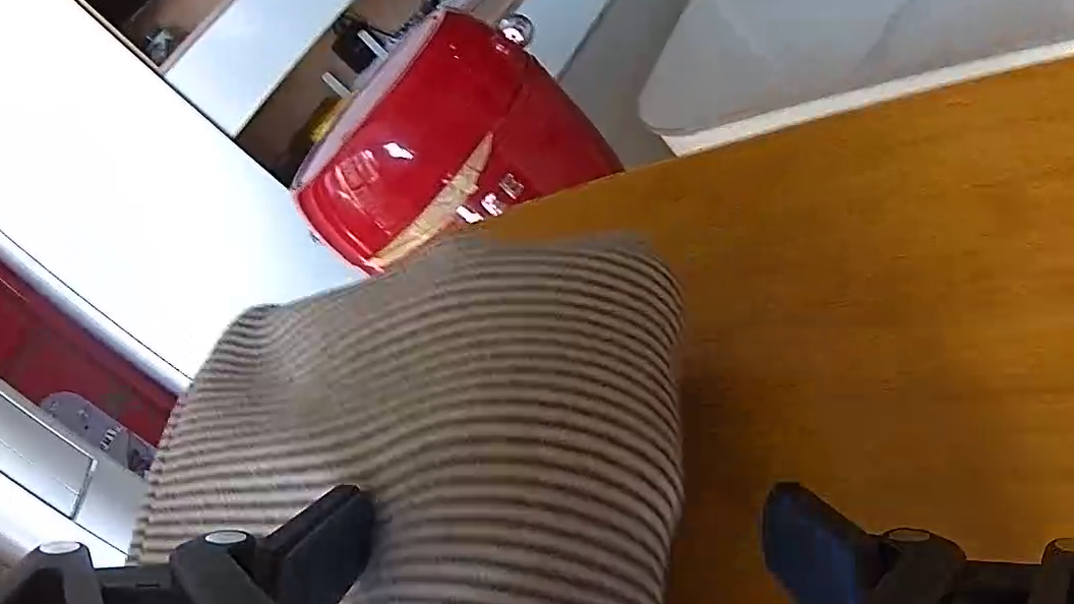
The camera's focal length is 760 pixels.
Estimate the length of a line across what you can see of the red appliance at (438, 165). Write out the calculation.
True span ≈ 24.4 cm
Edge pixels: (339, 251), (547, 73)
Span in the image = √((547 - 339)² + (251 - 73)²) = 274 px
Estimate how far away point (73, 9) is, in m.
1.146
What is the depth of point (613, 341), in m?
0.148
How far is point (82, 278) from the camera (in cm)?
126.1
